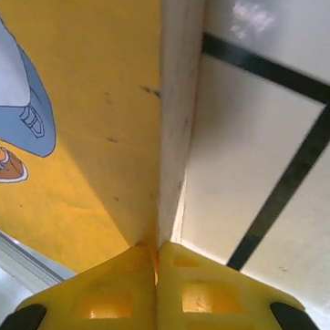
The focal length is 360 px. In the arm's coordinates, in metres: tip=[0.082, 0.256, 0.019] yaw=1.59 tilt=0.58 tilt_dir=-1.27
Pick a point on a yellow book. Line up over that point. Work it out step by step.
Yellow book: pixel (38, 46)
Going straight down, the gripper lands at: (180, 229)
Error right in the image ~ -0.023 m
Error up in the image ~ 0.055 m
Image right, in the arm's axes = (cos(yaw), sin(yaw)) = (cos(1.59), sin(1.59)) = (-0.019, 1.000)
Image up, in the arm's axes = (-sin(yaw), cos(yaw)) = (-1.000, -0.019)
Move = error right * image right + error up * image up = -0.023 * (-0.019, 1.000) + 0.055 * (-1.000, -0.019) = (-0.055, -0.024) m
New position = tip + move = (0.082, 0.256) + (-0.055, -0.024) = (0.027, 0.232) m
Length of the move = sqrt((-0.055)**2 + (-0.024)**2) = 0.060 m
Already lined up (within 0.02 m)? 0.060 >= 0.02, so no
